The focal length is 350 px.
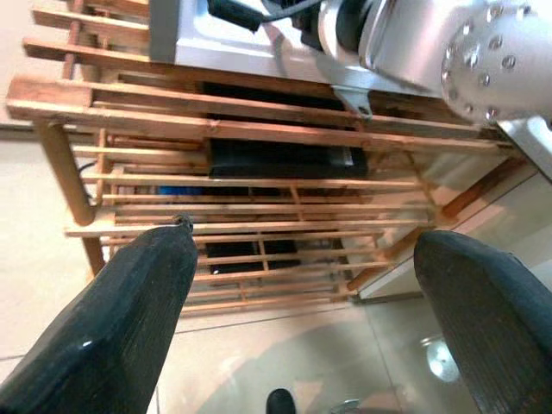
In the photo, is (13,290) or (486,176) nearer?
(486,176)

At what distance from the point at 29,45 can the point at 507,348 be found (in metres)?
0.377

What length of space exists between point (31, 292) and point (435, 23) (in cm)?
85.1

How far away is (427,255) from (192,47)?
0.278 meters

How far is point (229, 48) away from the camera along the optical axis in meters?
0.302

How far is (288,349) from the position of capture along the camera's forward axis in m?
0.825

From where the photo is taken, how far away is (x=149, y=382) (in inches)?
2.81

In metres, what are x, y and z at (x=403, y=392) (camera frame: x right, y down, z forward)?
(0.305, 0.453, 0.852)

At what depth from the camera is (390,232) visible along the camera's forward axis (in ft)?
2.389

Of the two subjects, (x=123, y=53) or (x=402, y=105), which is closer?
(x=123, y=53)

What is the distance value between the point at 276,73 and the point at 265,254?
1.481 feet

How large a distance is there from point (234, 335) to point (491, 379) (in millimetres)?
792

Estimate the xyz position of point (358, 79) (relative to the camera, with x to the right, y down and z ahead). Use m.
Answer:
(0.079, -0.127, 0.346)

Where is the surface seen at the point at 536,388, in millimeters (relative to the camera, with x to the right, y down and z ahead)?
(44, 31, 60)

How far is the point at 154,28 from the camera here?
0.284m

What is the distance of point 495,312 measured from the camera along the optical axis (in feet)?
0.224

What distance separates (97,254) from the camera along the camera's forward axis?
20.16 inches

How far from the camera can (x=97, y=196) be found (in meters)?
0.431

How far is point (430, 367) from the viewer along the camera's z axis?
901 mm

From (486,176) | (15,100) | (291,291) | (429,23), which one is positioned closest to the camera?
(429,23)

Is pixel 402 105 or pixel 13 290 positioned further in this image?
pixel 13 290

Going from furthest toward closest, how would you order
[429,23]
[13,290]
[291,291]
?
[291,291] > [13,290] > [429,23]

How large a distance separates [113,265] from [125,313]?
14mm
